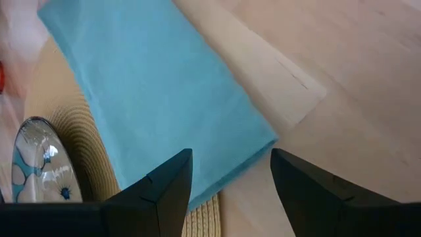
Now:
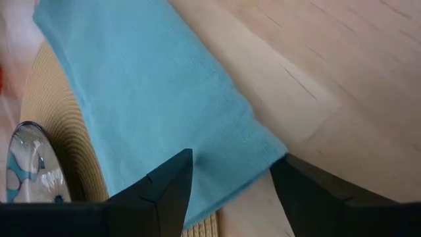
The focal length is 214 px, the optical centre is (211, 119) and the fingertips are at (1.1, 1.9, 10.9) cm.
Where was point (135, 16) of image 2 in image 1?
[140, 15]
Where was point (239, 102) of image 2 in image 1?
[238, 92]
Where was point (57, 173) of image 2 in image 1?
[65, 165]
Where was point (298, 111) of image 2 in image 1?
[290, 99]
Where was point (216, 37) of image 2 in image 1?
[216, 34]
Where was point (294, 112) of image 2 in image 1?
[286, 100]
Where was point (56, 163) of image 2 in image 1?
[64, 157]
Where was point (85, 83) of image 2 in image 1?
[92, 78]
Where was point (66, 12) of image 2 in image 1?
[72, 11]
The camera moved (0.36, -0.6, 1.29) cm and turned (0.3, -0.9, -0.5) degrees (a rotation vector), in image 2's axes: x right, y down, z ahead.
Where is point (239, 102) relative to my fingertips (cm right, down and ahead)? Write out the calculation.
Match in image 1: (238, 92)
Lens distortion: small
Without the rotation = (238, 92) rotated by (-0.3, 0.9, 0.5) degrees = (242, 93)
Parallax in y = 93 - 102 = -9 px, too small to triangulate
Depth by eye ≈ 11.3 cm
Right of the camera = (x - centre x) × depth / focal length = (239 - 211) × 11.3 / 214 = 1.5 cm
Down from the camera = (y - centre y) × depth / focal length = (102 - 119) × 11.3 / 214 = -0.9 cm
From the fingertips = (right, down, depth) - fingertips = (1.5, -0.9, 11.3) - (1.1, 1.9, 10.9) = (0.4, -2.8, 0.4) cm
Would closing now pinch that exact spot? no
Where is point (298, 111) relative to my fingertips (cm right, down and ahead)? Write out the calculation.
Match in image 1: (290, 99)
Lens distortion: small
Without the rotation = (290, 99) rotated by (-0.3, 0.9, 0.5) degrees = (294, 101)
Parallax in y = 101 - 111 = -10 px
Pixels from centre = 101 - 119 = -18 px
Depth = (focal length × move down - pixels from centre × move ahead) / parallax = (214 × (-0.6) - (-18) × 1.29) / (-10) = (-128.4 - (-23.22)) / (-10) = -105.18 / (-10) = 10.5 cm
Right of the camera = (x - centre x) × depth / focal length = (298 - 211) × 10.5 / 214 = 4.3 cm
Down from the camera = (y - centre y) × depth / focal length = (111 - 119) × 10.5 / 214 = -0.4 cm
From the fingertips = (right, down, depth) - fingertips = (4.3, -0.4, 10.5) - (1.1, 1.9, 10.9) = (3.2, -2.3, -0.4) cm
Would closing now pinch that exact spot? no
